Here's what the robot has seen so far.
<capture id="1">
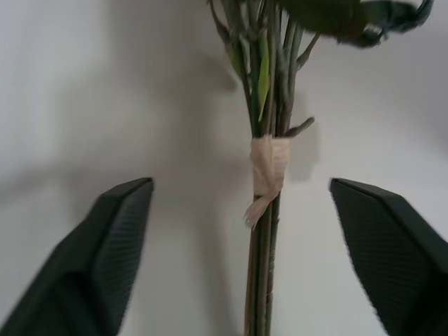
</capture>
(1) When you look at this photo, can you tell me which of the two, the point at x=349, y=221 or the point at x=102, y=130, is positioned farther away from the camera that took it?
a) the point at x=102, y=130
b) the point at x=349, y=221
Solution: a
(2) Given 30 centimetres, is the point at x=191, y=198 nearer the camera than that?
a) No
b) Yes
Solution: b
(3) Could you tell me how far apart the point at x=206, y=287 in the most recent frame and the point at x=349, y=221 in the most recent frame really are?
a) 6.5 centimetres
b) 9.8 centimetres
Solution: a
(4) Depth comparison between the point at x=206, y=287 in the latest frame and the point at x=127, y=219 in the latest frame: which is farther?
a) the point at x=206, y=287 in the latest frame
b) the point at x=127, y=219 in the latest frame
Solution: a
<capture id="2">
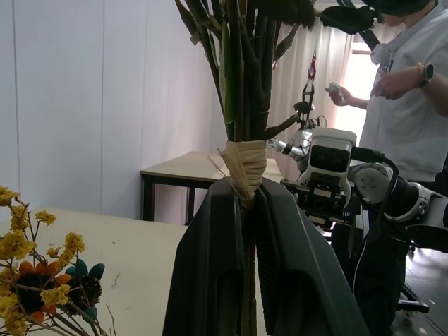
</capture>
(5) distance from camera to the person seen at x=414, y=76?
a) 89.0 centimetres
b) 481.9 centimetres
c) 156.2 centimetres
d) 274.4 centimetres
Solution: a
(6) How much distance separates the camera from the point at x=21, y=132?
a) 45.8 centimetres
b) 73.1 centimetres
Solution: b
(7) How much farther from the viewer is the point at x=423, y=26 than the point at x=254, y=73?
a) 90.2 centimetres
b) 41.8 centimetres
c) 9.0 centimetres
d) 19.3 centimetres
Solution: a
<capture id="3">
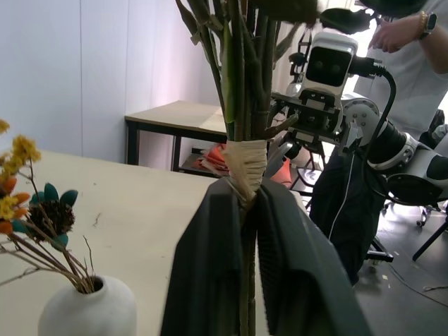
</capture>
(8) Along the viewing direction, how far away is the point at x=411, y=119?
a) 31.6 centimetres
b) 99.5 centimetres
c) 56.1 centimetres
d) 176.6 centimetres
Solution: b
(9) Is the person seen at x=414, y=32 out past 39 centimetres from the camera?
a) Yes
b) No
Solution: a
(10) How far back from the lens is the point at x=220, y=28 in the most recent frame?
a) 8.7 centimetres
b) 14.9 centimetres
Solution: a
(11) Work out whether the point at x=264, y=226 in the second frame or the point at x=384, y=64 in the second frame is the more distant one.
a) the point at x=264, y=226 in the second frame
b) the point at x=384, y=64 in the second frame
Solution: b
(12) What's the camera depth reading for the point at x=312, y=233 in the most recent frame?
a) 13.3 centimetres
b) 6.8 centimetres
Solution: b
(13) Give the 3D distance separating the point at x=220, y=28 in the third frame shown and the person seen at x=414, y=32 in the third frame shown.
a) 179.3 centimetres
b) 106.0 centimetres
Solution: b
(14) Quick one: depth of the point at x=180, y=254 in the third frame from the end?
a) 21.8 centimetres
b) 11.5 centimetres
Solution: b
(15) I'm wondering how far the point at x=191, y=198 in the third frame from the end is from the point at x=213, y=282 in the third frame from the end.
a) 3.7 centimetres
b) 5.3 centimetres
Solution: a
